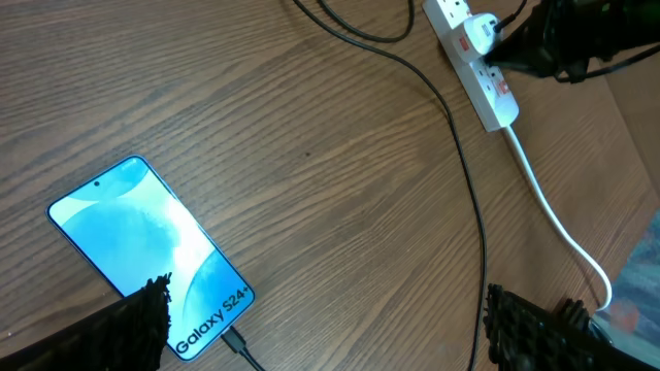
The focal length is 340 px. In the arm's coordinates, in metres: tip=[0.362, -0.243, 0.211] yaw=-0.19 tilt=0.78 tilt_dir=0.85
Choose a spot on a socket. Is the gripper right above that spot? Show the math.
Socket: pixel (489, 102)
Spot straight below the gripper: (215, 269)
Error right in the picture ≈ 0.336 m
Error up in the picture ≈ 0.214 m
Picture right, in the arm's axes = (cos(yaw), sin(yaw)) = (cos(-0.19), sin(-0.19)) = (0.982, -0.189)
Picture up, in the arm's axes = (-sin(yaw), cos(yaw)) = (0.189, 0.982)
Move = error right × picture right + error up × picture up = 0.336 × (0.982, -0.189) + 0.214 × (0.189, 0.982) = (0.370, 0.147) m
Target = tip + move = (0.362, -0.243) + (0.370, 0.147) = (0.732, -0.096) m
Distance to move = √(0.370² + 0.147²) = 0.398 m
Lined up (within 0.02 m)? 0.398 ≥ 0.02, so no
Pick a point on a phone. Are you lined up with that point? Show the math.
Phone: pixel (122, 217)
Spot straight below the gripper: (215, 269)
Error right in the picture ≈ -0.072 m
Error up in the picture ≈ 0.039 m
Picture right, in the arm's axes = (cos(yaw), sin(yaw)) = (cos(-0.19), sin(-0.19)) = (0.982, -0.189)
Picture up, in the arm's axes = (-sin(yaw), cos(yaw)) = (0.189, 0.982)
Move = error right × picture right + error up × picture up = -0.072 × (0.982, -0.189) + 0.039 × (0.189, 0.982) = (-0.063, 0.052) m
Target = tip + move = (0.362, -0.243) + (-0.063, 0.052) = (0.299, -0.191) m
Distance to move = √((-0.063)² + 0.052²) = 0.082 m
Lined up (within 0.02 m)? 0.082 ≥ 0.02, so no
